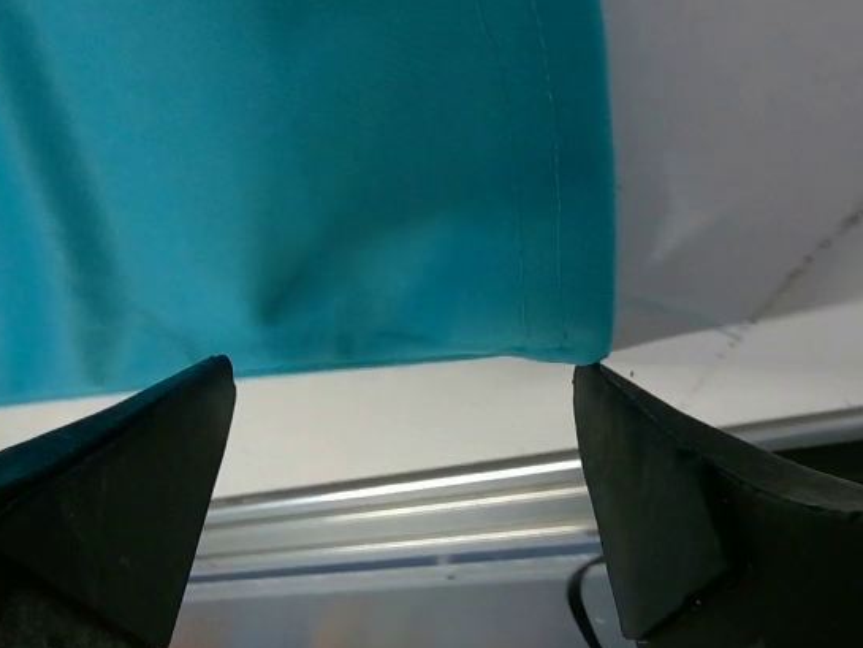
1. Is a small leftward camera yaw a good way to centre the teal soft-cloth t-shirt near (252, 143)?
Yes
2. Splitting the image down the middle and listing items per half, on which half's list, right or left, does the teal soft-cloth t-shirt near (252, 143) not appear?
Right
